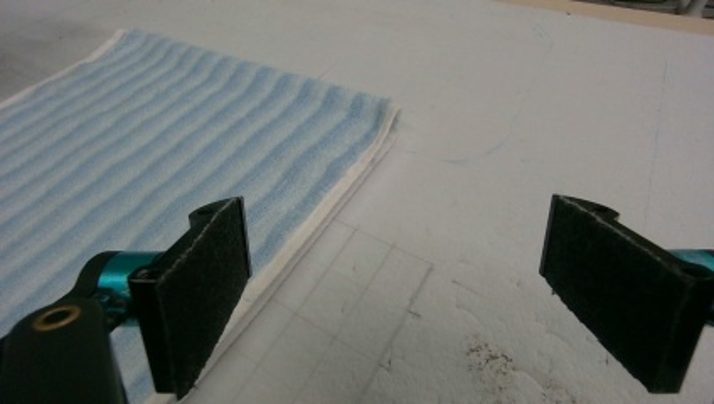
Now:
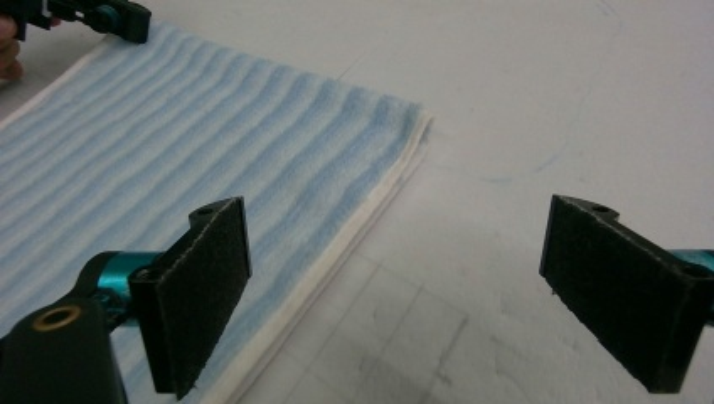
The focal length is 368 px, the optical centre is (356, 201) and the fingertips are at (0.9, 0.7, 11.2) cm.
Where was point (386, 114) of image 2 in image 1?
[361, 108]
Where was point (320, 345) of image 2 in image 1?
[307, 293]
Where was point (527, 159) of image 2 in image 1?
[479, 145]
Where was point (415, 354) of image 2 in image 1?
[389, 296]
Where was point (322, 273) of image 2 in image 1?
[308, 234]
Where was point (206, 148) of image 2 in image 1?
[196, 135]
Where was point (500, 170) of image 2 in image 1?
[457, 153]
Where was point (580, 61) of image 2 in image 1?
[520, 70]
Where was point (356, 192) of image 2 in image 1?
[336, 169]
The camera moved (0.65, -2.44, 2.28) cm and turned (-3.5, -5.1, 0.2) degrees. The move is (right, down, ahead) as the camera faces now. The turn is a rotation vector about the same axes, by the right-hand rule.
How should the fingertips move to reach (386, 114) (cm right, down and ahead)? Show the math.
Same point in image 1: (361, 108)
Lens distortion: small
Without the rotation = (361, 108) rotated by (3.5, 5.1, -0.2) degrees = (394, 83)
Disparity in y = 83 − 114 = -31 px
Pixels from centre = 83 − 201 = -118 px
Depth = (focal length × move down − pixels from centre × move ahead) ÷ disparity = (368 × (-2.44) − (-118) × 2.28) ÷ (-31) = (-897.92 − (-269.04)) ÷ (-31) = -628.88 ÷ (-31) = 20.3 cm
Right of the camera = (x − centre x) × depth ÷ focal length = (386 − 356) × 20.3 ÷ 368 = 1.7 cm
Down from the camera = (y − centre y) × depth ÷ focal length = (114 − 201) × 20.3 ÷ 368 = -4.8 cm
Offset = (right, down, depth) − fingertips = (1.7, -4.8, 20.3) − (0.9, 0.7, 11.2) = (0.8, -5.5, 9.1) cm
Is that point where the fingertips would close? no
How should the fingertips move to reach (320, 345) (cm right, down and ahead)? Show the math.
Same point in image 1: (307, 293)
Lens distortion: small
Without the rotation = (307, 293) rotated by (3.5, 5.1, -0.2) degrees = (341, 269)
Disparity in y = 269 − 345 = -76 px
Pixels from centre = 269 − 201 = 68 px
Depth = (focal length × move down − pixels from centre × move ahead) ÷ disparity = (368 × (-2.44) − 68 × 2.28) ÷ (-76) = (-897.92 − 155.04) ÷ (-76) = -1052.96 ÷ (-76) = 13.9 cm
Right of the camera = (x − centre x) × depth ÷ focal length = (320 − 356) × 13.9 ÷ 368 = -1.4 cm
Down from the camera = (y − centre y) × depth ÷ focal length = (345 − 201) × 13.9 ÷ 368 = 5.4 cm
Offset = (right, down, depth) − fingertips = (-1.4, 5.4, 13.9) − (0.9, 0.7, 11.2) = (-2.3, 4.7, 2.7) cm
Is that point where the fingertips would close? no
